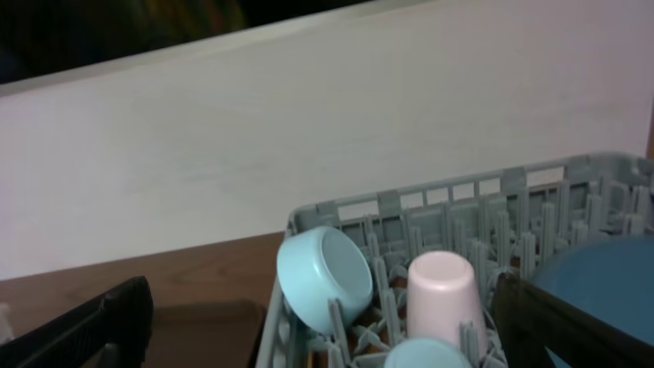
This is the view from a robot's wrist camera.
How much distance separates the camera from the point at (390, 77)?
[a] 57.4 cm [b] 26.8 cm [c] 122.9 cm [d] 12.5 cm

a

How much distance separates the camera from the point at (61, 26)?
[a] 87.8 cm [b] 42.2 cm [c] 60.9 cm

c

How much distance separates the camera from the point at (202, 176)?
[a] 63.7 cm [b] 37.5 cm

a

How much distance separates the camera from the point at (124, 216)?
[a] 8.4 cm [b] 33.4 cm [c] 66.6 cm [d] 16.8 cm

c

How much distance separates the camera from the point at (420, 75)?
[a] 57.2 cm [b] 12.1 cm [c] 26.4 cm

a

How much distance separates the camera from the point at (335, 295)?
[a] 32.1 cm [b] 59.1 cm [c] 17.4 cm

a

